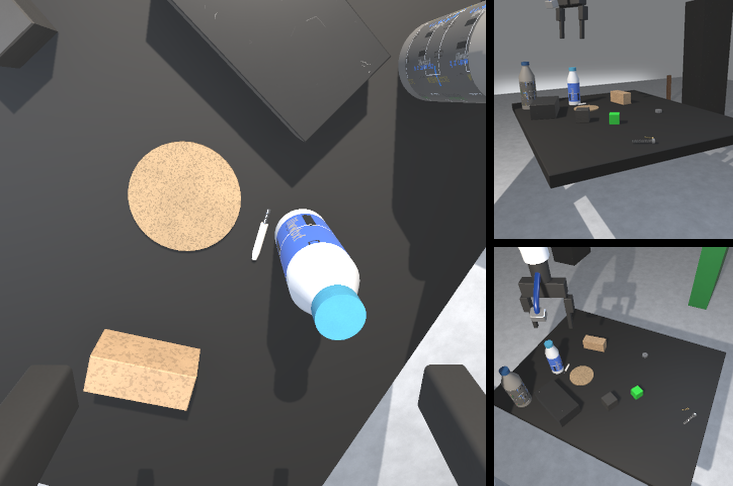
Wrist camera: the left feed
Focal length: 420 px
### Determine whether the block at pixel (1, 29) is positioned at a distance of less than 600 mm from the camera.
yep

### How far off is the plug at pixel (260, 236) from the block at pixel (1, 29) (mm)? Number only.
239

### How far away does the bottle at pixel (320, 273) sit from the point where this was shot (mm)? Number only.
259

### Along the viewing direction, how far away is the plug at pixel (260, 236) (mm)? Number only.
374

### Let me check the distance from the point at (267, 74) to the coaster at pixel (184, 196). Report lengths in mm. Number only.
126

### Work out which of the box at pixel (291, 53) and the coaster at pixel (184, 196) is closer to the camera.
box

